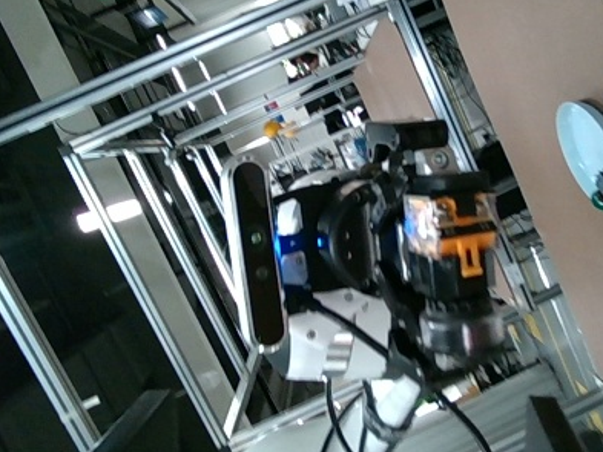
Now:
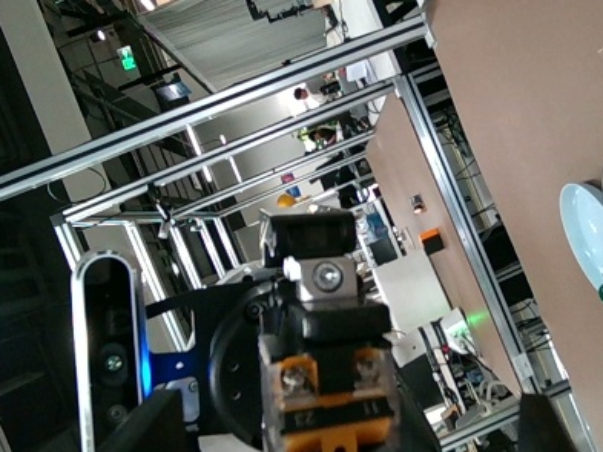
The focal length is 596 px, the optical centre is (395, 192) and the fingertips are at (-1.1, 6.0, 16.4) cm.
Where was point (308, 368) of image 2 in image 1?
[449, 204]
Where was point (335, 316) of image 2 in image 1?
[457, 177]
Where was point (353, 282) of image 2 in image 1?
[454, 163]
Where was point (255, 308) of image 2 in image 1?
[356, 196]
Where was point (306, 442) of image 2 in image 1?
[451, 244]
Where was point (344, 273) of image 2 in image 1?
[448, 157]
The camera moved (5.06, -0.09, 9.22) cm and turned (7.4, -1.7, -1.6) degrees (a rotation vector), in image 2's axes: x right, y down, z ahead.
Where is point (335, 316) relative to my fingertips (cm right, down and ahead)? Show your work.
In image 1: (457, 177)
Lens distortion: small
Without the rotation = (457, 177) rotated by (-7.4, 1.7, 1.6) degrees = (475, 256)
Disparity in x = 475 - 335 = 140 px
Pixels from centre = 475 - 395 = 80 px
Depth = (focal length * move right - pixels from centre * move ahead) / disparity = (596 * 5.06 - 80 * 9.22) / 140 = (3015.76 - 737.6) / 140 = 2278.16 / 140 = 16.3 cm
Right of the camera = (x - centre x) * depth / focal length = (335 - 395) * 16.3 / 596 = -1.6 cm
Down from the camera = (y - centre y) * depth / focal length = (316 - 192) * 16.3 / 596 = 3.4 cm
From the fingertips = (right, down, depth) - fingertips = (-1.6, 3.4, 16.3) - (-1.1, 6.0, 16.4) = (-0.5, -2.6, -0.1) cm
Between the fingers? no
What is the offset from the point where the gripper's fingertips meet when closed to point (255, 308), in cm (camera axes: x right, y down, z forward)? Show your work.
In image 1: (356, 196)
Lens distortion: small
Without the rotation = (356, 196) rotated by (-7.4, 1.7, 1.6) degrees = (372, 273)
Disparity in x = 372 - 255 = 117 px
Pixels from centre = 372 - 395 = -23 px
Depth = (focal length * move right - pixels from centre * move ahead) / disparity = (596 * 5.06 - (-23) * 9.22) / 117 = (3015.76 - (-212.06)) / 117 = 3227.82 / 117 = 27.6 cm
Right of the camera = (x - centre x) * depth / focal length = (255 - 395) * 27.6 / 596 = -6.5 cm
Down from the camera = (y - centre y) * depth / focal length = (308 - 192) * 27.6 / 596 = 5.4 cm
From the fingertips = (right, down, depth) - fingertips = (-6.5, 5.4, 27.6) - (-1.1, 6.0, 16.4) = (-5.4, -0.6, 11.2) cm
Between the fingers? no
